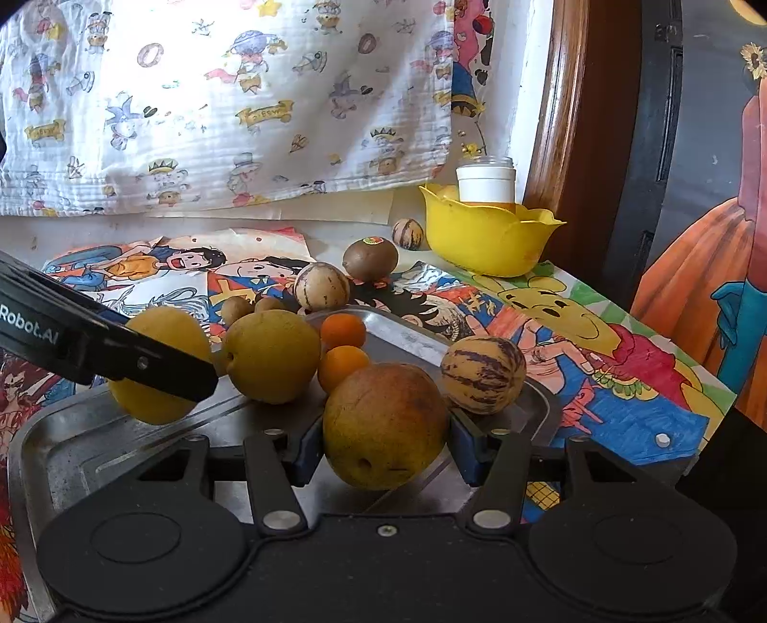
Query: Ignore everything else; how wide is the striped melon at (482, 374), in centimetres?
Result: Approximately 5.2 centimetres.
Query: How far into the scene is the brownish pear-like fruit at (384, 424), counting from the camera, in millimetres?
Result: Approximately 112 millimetres.
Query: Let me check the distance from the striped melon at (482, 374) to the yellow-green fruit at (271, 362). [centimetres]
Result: Approximately 11.4 centimetres.
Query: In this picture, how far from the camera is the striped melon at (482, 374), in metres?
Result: Approximately 0.195 metres.
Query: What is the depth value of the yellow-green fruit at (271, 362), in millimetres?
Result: Approximately 179 millimetres.
